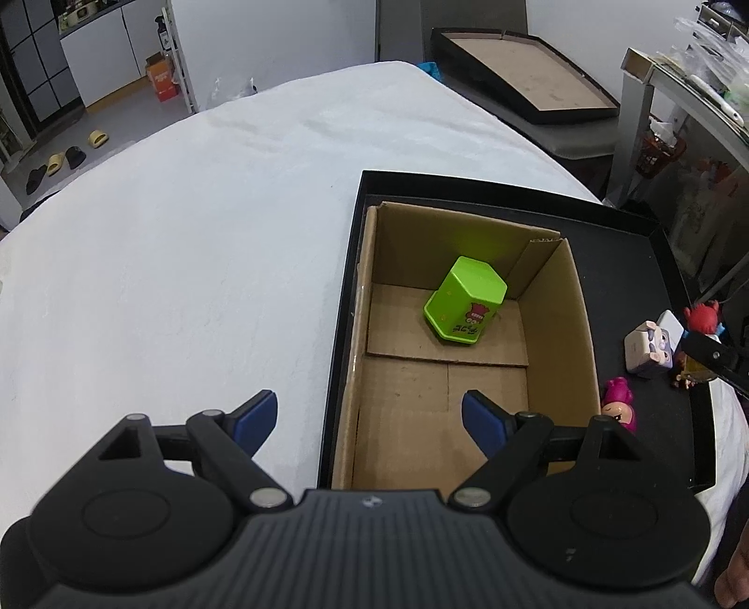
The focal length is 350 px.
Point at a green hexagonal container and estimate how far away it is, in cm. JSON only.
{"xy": [466, 301], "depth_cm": 25.4}
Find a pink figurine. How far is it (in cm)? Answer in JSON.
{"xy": [619, 408], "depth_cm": 24.3}
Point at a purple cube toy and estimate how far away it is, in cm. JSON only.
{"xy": [648, 348], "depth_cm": 26.2}
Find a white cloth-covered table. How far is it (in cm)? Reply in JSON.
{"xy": [187, 243], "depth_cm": 36.5}
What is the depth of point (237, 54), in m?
1.110
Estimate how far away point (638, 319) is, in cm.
31.9
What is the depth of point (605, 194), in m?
0.698
